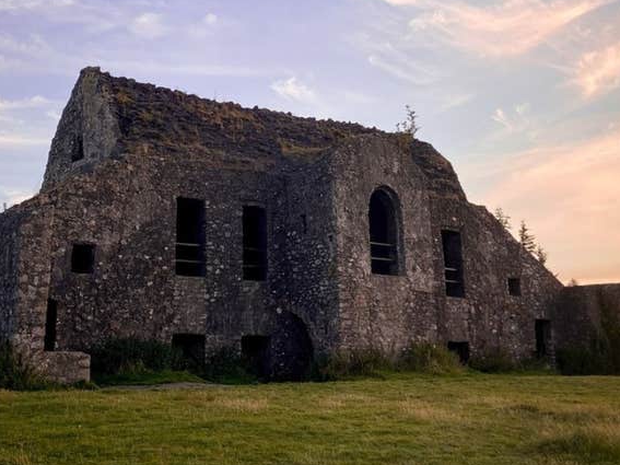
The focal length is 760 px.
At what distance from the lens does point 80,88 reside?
24073mm

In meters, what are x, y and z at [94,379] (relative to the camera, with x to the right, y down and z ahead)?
(-5.07, 3.45, 17.63)

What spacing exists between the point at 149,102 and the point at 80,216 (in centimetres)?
520

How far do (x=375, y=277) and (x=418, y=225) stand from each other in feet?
9.61

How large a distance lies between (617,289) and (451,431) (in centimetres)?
1707

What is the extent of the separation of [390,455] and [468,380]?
1014 cm

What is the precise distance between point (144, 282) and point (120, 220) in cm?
177

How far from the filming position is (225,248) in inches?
846

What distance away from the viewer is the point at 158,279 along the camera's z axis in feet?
65.8

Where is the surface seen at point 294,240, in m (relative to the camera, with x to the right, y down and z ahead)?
(-0.45, 0.22, 22.05)

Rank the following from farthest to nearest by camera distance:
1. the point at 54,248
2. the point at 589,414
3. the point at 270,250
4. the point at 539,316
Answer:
the point at 539,316 > the point at 270,250 > the point at 54,248 > the point at 589,414

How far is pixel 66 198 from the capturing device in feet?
62.5

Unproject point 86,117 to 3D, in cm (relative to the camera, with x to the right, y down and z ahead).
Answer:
(-700, -360, 2338)

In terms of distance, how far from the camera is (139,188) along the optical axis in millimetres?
20447

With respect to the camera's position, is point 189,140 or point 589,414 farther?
point 189,140

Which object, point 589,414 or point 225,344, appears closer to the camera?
point 589,414

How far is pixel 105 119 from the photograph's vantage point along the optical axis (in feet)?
72.8

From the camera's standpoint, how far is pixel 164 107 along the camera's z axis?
22.9m

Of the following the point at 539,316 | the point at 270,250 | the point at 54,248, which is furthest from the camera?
the point at 539,316

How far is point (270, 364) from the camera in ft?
69.2

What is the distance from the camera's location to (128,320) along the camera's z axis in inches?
759

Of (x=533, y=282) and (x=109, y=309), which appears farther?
(x=533, y=282)

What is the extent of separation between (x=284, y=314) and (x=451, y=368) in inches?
194
